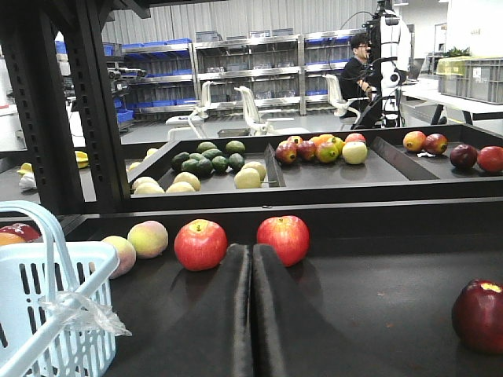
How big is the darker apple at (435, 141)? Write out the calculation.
Actual span ≈ 7.2 cm
Endpoints: (435, 133), (435, 154)
Span in pixels = 154 - 133 = 21 px
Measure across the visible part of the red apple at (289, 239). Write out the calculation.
Actual span ≈ 9.5 cm
Endpoints: (266, 220), (306, 253)
Span in pixels = sqrt((306 - 266)^2 + (253 - 220)^2) = 52 px
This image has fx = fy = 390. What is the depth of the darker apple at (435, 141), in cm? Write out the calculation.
Depth = focal length * actual span / span in pixels = 390 * 7.2 / 21 = 133.7 cm
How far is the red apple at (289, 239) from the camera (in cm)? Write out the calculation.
Depth = focal length * actual span / span in pixels = 390 * 9.5 / 52 = 71.2 cm
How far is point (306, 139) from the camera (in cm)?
156.0
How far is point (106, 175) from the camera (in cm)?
85.4
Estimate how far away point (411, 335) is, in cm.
52.2
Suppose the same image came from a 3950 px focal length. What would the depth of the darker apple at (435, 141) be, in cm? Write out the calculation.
Depth = focal length * actual span / span in pixels = 3950 * 7.2 / 21 = 1354.3 cm
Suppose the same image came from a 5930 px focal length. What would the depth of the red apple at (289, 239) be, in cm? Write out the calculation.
Depth = focal length * actual span / span in pixels = 5930 * 9.5 / 52 = 1083.4 cm
